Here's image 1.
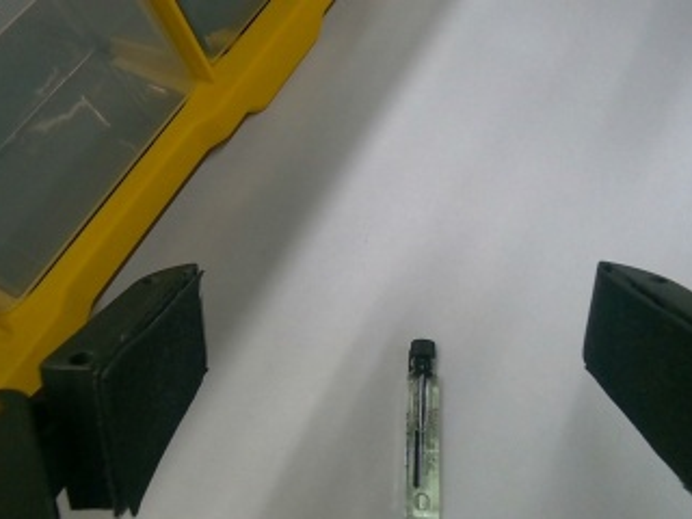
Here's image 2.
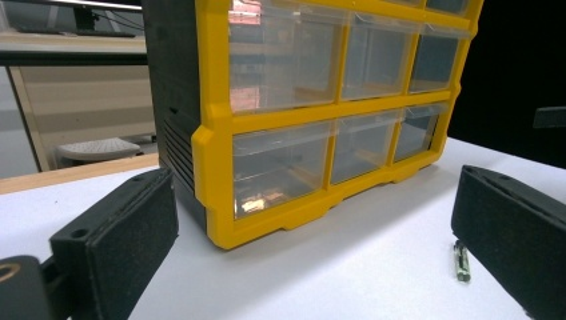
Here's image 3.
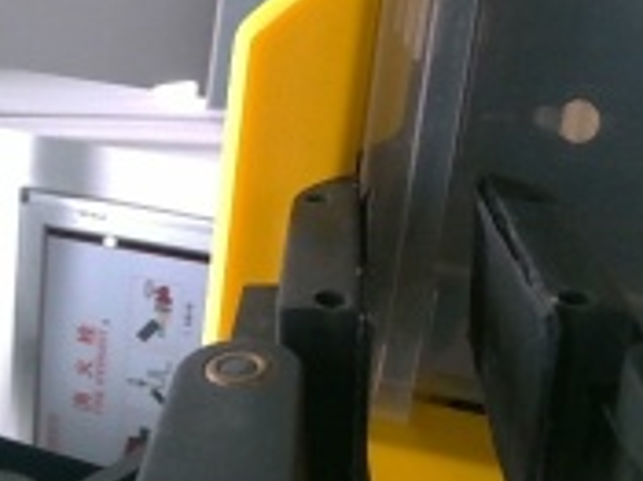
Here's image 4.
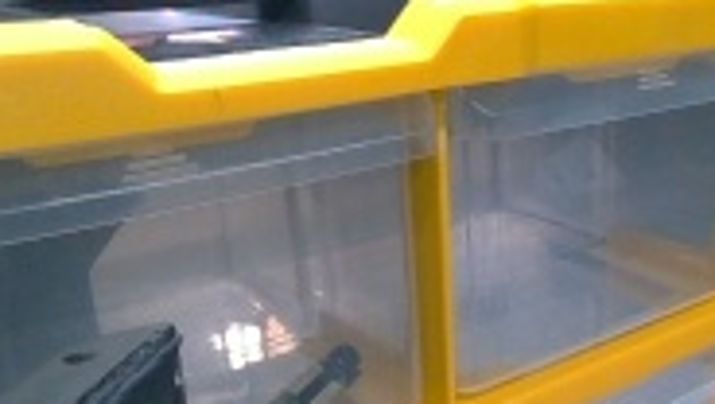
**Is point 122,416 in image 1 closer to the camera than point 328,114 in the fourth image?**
yes

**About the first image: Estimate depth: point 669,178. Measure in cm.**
16.5

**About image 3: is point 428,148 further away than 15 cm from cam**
no

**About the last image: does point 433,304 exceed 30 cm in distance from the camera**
no

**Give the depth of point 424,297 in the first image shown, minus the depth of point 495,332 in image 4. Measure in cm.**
-4.8

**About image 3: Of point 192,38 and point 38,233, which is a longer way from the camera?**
point 192,38

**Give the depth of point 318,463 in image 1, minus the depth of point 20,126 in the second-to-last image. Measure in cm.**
-132.6

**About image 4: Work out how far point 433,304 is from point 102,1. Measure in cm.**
10.0

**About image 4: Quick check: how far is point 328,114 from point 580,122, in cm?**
6.5

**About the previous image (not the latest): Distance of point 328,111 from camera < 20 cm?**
yes

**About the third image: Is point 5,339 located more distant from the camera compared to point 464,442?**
yes

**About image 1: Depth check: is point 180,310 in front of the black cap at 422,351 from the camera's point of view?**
yes

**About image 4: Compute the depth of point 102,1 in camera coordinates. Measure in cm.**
20.5

